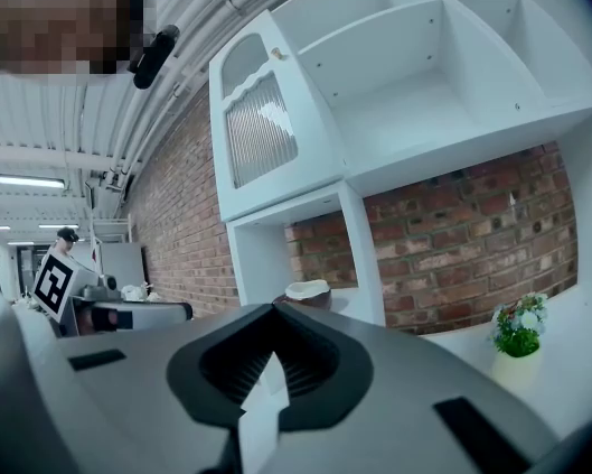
Q1. How far apart, point to point, are the cup at (308,294) and pixel (414,98)?
A1. About 0.611 m.

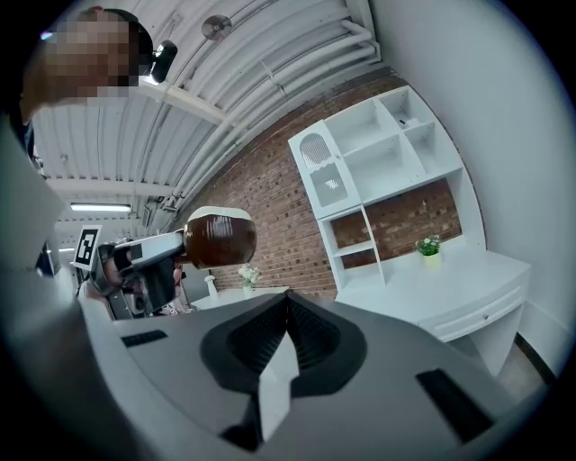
Q2. How far apart, point to point, are the cup at (220,237) and pixel (348,175)?
A2. About 0.818 m.

